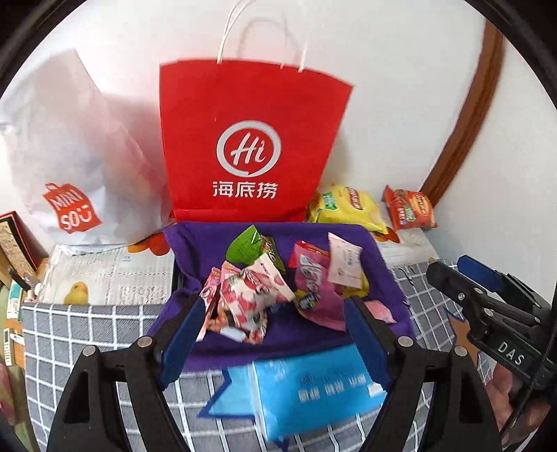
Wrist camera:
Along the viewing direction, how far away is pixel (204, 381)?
The camera is 8.1 in from pixel (204, 381).
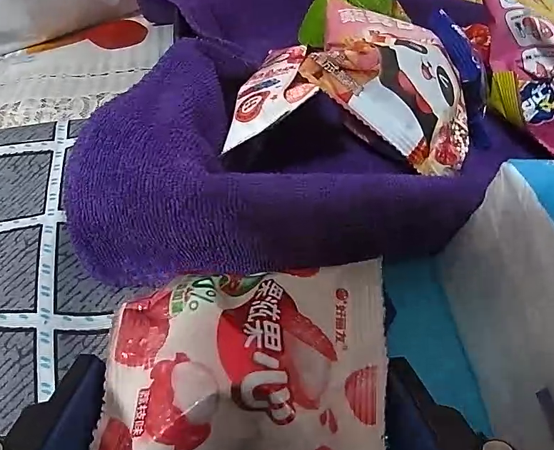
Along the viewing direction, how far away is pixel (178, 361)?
The camera is 3.7 in from pixel (178, 361).
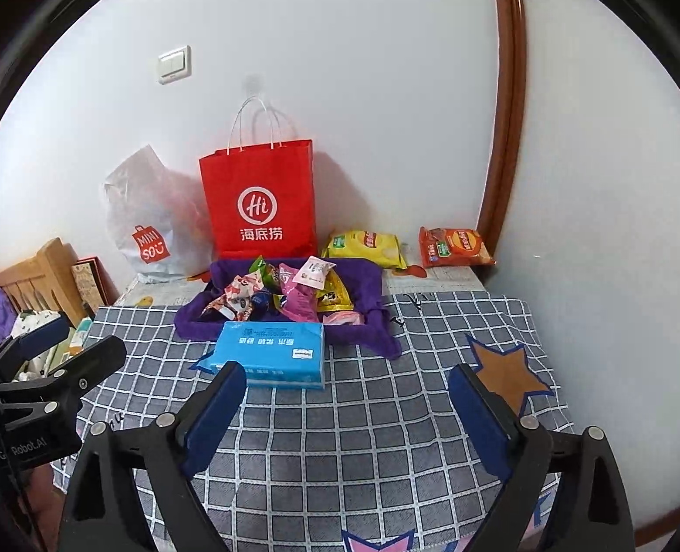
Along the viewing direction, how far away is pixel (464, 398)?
The camera is 3.5 in from pixel (464, 398).
